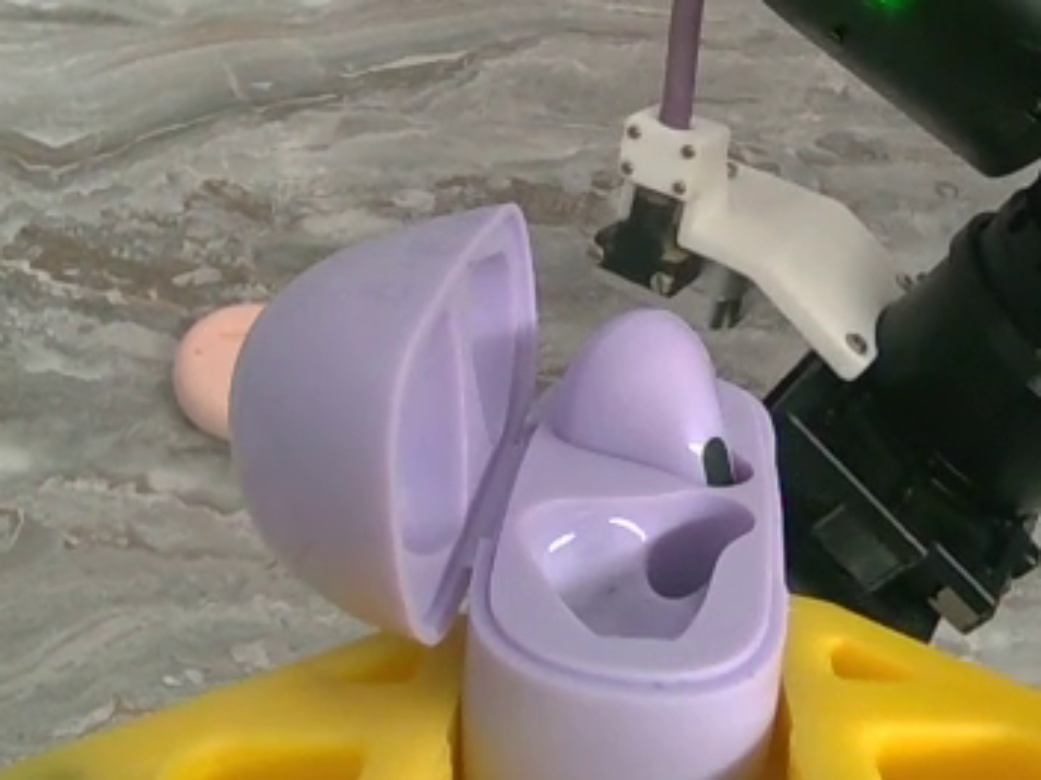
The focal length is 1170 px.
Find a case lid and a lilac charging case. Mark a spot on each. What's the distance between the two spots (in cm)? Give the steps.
Case lid: at (350, 429), depth ≈ 7.0 cm
Lilac charging case: at (616, 666), depth ≈ 6.7 cm
Offset across the image ≈ 2.1 cm
Depth offset = 7.0 − 6.7 = 0.3 cm
Total distance = √(offset across the image² + depth offset²) = √(2.1² + 0.3²) = 2.1 cm
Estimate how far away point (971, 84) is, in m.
0.210
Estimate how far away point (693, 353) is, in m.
0.092
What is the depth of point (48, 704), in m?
0.296
